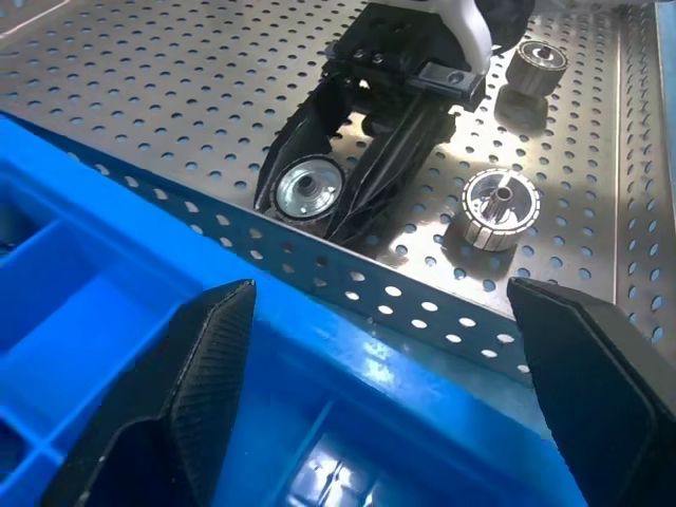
Judging by eye, point (351, 407) is 11 centimeters from the camera.
The camera's distance to point (614, 250) comes out to 22 centimeters.
With point (345, 70) set to zero depth, point (194, 151) sits at 4 centimeters.
Measured in 3D, the distance from point (483, 261) to point (194, 151) is 17 centimeters.
Between point (614, 250) and point (345, 70), the distance is 17 centimeters.
Judging by eye, point (153, 180) is 17 centimeters from the camera.
